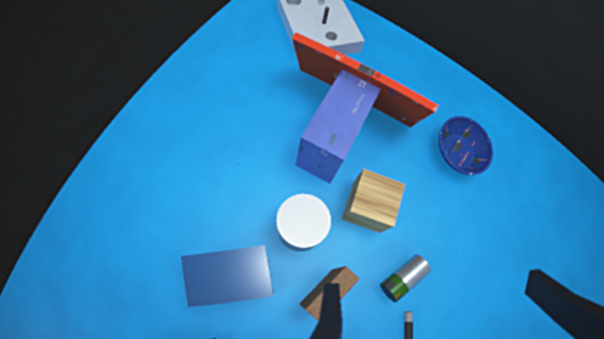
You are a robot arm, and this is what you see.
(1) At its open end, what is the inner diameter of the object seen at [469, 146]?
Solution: 0.072 m.
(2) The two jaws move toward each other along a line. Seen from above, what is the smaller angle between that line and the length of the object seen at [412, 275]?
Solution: 37 degrees.
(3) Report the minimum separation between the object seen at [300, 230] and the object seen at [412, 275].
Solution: 0.075 m.
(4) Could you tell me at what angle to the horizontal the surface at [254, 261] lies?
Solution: 0 degrees.
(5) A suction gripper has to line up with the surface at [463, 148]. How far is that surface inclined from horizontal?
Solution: 0 degrees.
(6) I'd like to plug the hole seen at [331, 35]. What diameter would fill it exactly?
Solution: 0.016 m.
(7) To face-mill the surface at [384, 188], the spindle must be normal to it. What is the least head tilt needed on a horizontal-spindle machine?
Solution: 90 degrees.
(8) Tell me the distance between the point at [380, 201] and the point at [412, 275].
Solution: 0.083 m.
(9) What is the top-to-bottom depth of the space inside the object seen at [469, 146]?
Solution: 0.022 m.
